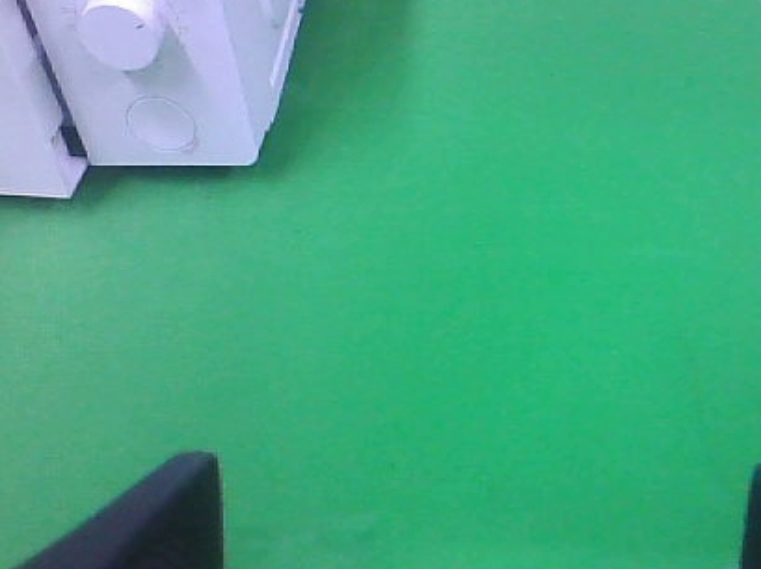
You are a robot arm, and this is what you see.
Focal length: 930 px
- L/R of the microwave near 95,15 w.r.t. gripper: left
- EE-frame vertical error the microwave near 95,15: 3.2 cm up
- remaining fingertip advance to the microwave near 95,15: 34.5 cm
